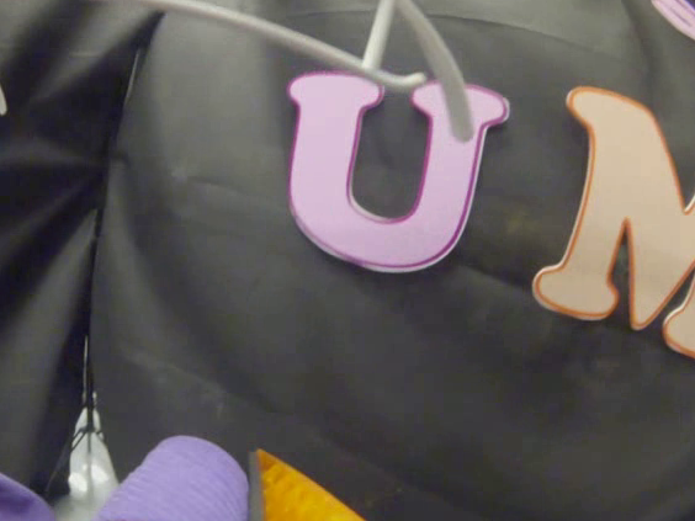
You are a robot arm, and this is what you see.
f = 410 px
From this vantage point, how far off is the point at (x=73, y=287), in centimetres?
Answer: 59.0 centimetres
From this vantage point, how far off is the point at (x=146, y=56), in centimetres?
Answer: 64.8 centimetres
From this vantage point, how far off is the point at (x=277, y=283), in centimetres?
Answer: 55.9 centimetres
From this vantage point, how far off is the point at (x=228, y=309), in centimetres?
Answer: 57.5 centimetres
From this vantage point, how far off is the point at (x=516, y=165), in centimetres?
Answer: 44.0 centimetres
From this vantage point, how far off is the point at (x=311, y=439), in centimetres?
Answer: 51.8 centimetres
